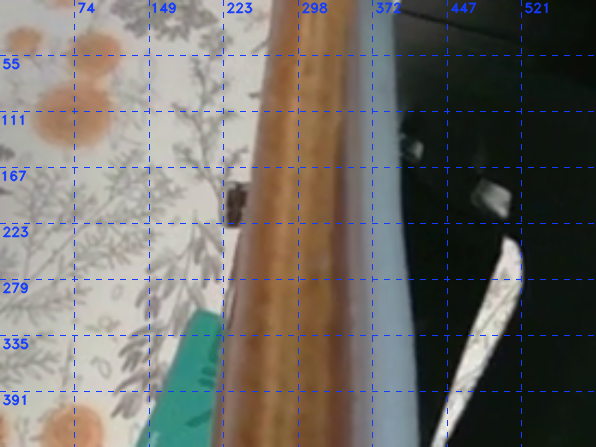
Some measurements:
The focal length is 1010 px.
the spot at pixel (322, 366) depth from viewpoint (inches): 2.5
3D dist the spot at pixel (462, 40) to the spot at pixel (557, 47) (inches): 0.7
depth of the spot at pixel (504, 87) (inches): 3.9
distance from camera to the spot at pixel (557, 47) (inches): 3.7
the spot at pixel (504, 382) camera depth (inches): 3.5
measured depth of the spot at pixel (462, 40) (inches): 4.3
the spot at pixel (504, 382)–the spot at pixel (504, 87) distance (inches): 1.1
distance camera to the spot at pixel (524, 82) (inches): 3.7
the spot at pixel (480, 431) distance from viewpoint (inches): 3.6
